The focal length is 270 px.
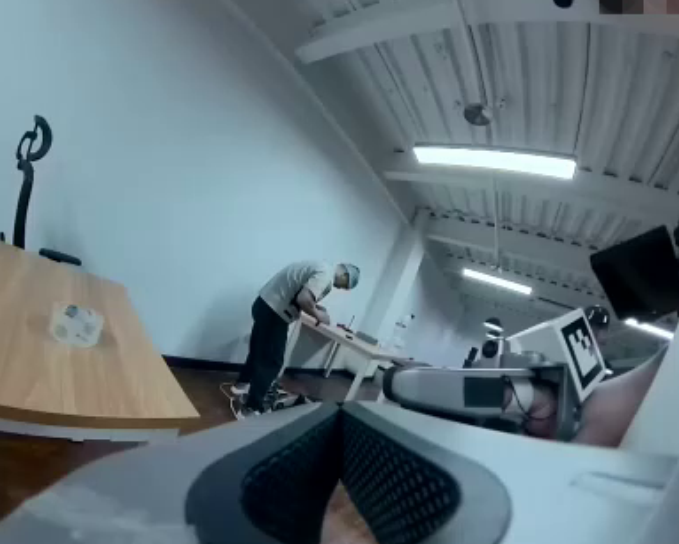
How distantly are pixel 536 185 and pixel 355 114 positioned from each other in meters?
1.84

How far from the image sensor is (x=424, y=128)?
2.36 meters

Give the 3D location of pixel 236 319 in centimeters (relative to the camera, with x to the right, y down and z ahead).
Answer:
(-87.1, 41.2, 216.4)

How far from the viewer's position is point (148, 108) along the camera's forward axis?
124.4 cm

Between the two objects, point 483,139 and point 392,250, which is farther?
point 392,250

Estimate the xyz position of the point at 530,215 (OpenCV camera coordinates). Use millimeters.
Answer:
(2214, -642, 2701)

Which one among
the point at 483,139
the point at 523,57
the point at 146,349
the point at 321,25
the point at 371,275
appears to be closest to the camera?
the point at 146,349

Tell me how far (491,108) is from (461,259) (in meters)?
2.98

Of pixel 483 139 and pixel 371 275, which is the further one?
pixel 371 275

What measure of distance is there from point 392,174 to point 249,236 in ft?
5.68

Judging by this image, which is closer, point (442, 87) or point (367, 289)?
point (442, 87)

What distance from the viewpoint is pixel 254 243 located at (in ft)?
6.93

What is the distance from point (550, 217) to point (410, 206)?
1816mm

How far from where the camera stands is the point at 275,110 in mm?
1913

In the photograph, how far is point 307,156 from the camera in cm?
228.6

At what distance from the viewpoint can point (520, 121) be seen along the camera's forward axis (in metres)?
1.75

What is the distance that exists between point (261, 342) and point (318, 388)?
1402 mm

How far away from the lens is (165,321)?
5.552ft

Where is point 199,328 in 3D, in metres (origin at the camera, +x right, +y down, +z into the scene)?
(-1.089, 0.450, 1.914)

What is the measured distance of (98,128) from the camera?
3.483ft

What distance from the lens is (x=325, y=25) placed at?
5.148 ft

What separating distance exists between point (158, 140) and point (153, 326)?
1.26 meters

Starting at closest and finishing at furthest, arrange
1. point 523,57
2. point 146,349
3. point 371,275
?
point 146,349
point 523,57
point 371,275
